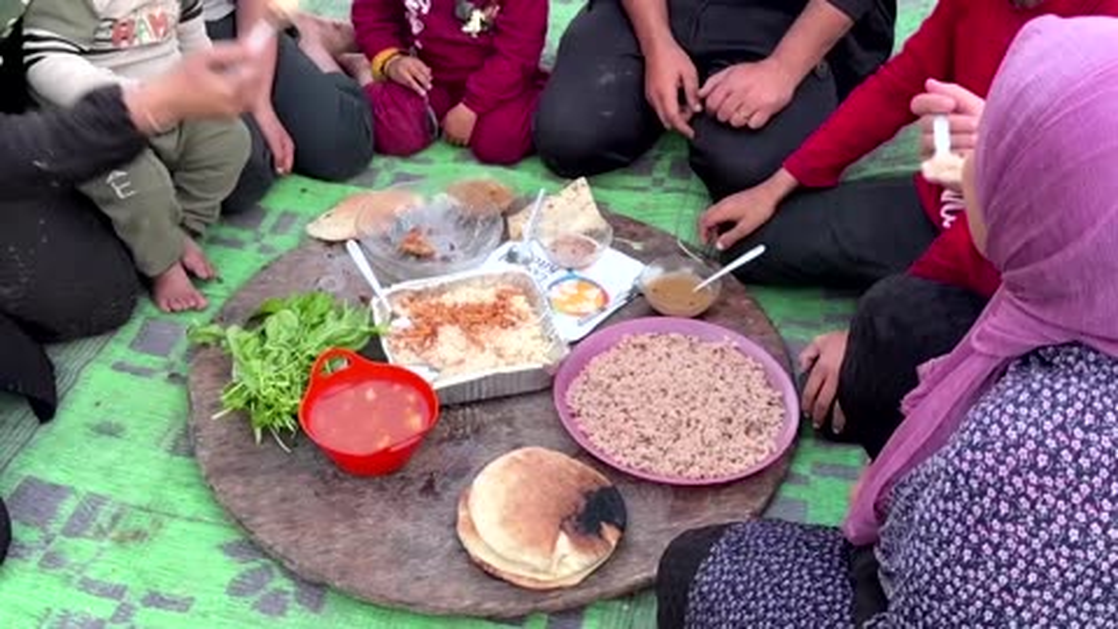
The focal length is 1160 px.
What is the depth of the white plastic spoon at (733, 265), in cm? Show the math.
Edges: (691, 290), (765, 246)
True size parallel to the image plane ~ 15.9 cm
Size in pixels = sqrt((765 - 691)**2 + (290 - 246)**2) = 86 px
Distance = focal length * true size / size in pixels = 1160 * 15.9 / 86 = 214.5 cm
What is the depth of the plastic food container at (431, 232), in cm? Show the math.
Edges: (383, 276), (502, 215)
True size parallel to the image plane ~ 26.2 cm
Size in pixels = sqrt((502 - 383)**2 + (276 - 215)**2) = 134 px
Distance = focal length * true size / size in pixels = 1160 * 26.2 / 134 = 226.8 cm
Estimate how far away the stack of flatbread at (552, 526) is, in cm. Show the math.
Edges: (456, 517), (627, 517)
True size parallel to the image plane ~ 25.6 cm
Size in pixels = 627 - 456 = 171 px
Distance = focal length * true size / size in pixels = 1160 * 25.6 / 171 = 173.7 cm
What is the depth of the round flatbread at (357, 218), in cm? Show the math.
Edges: (306, 230), (421, 196)
True size parallel to the image plane ~ 24.2 cm
Size in pixels = sqrt((421 - 306)**2 + (230 - 196)**2) = 120 px
Distance = focal length * true size / size in pixels = 1160 * 24.2 / 120 = 233.9 cm
